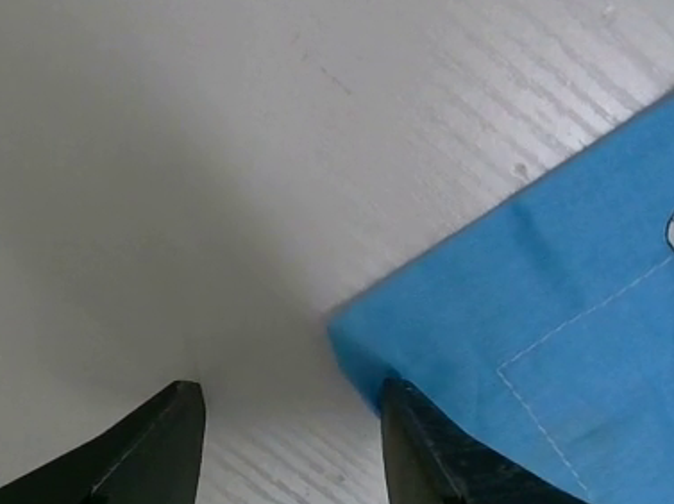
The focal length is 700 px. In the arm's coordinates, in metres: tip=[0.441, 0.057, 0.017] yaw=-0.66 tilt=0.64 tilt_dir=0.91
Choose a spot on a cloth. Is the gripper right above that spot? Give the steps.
Cloth: at (653, 327)
Where the gripper would land: (287, 388)
Error right in the picture ≈ 0.078 m
Error up in the picture ≈ 0.014 m
Picture right, in the arm's axes = (cos(yaw), sin(yaw)) = (cos(-0.66), sin(-0.66)) = (0.790, -0.613)
Picture up, in the arm's axes = (-sin(yaw), cos(yaw)) = (0.613, 0.790)
Move = error right · picture right + error up · picture up = 0.078 · (0.790, -0.613) + 0.014 · (0.613, 0.790) = (0.070, -0.037) m
Target = tip + move = (0.441, 0.057) + (0.070, -0.037) = (0.511, 0.020) m
Distance to move = √(0.070² + (-0.037)²) = 0.079 m
Lined up (within 0.02 m)? 0.079 ≥ 0.02, so no
